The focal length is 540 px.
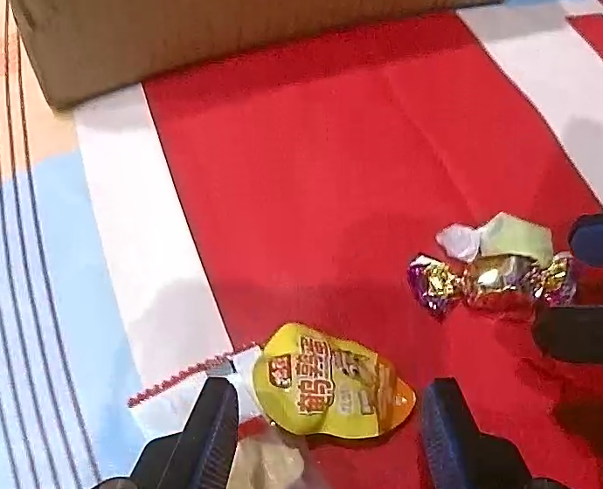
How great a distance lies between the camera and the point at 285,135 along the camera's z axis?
8.02 inches

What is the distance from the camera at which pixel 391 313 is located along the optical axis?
6.77 inches

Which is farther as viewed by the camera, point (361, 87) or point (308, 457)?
point (361, 87)

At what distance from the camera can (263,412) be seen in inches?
5.72

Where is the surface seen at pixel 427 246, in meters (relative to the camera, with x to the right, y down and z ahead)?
(0.044, 0.001, 0.185)

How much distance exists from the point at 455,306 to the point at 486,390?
30 mm

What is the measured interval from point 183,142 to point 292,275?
0.068 m

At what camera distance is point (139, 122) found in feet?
0.664

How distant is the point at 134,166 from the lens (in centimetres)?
19.2

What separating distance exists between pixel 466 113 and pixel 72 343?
0.583 ft

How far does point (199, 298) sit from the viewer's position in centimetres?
17.0

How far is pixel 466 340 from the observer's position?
0.555 ft

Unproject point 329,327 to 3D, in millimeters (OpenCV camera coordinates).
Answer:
(9, 26, 168)

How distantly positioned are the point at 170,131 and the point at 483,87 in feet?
0.452

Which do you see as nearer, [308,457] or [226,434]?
[226,434]

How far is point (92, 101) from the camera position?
206 mm

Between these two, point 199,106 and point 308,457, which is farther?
point 199,106

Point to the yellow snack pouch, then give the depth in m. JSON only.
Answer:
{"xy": [333, 383], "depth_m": 0.141}
